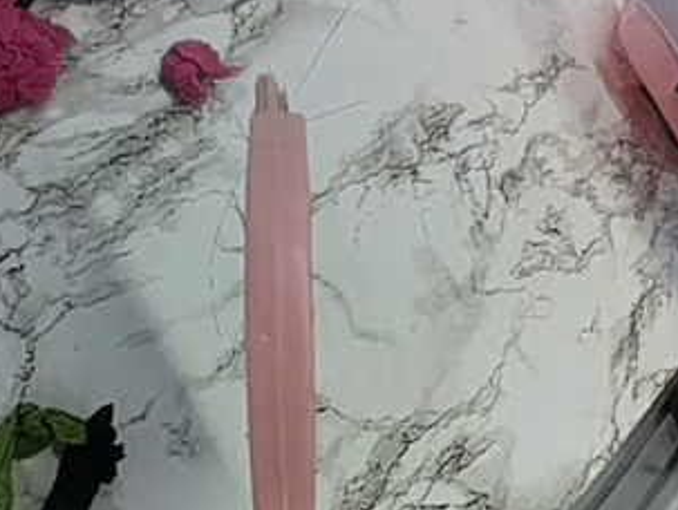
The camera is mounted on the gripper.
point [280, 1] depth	38 cm
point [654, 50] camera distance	52 cm
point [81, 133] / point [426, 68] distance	21 cm
